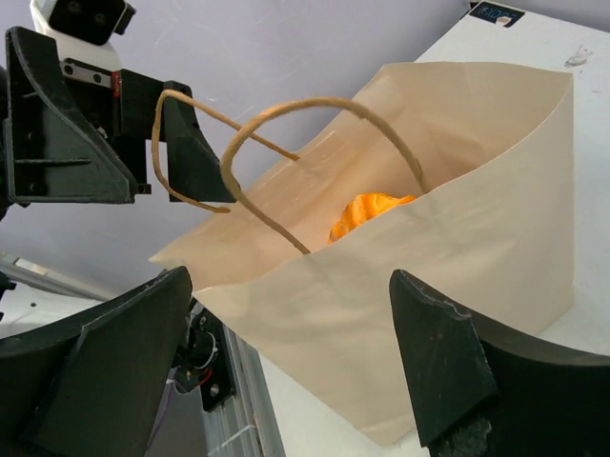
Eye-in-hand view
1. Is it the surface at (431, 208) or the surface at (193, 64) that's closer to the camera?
surface at (431, 208)
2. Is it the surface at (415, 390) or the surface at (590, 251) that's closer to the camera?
surface at (415, 390)
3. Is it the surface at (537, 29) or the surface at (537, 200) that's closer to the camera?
surface at (537, 200)
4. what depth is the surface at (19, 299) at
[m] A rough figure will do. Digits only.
0.50
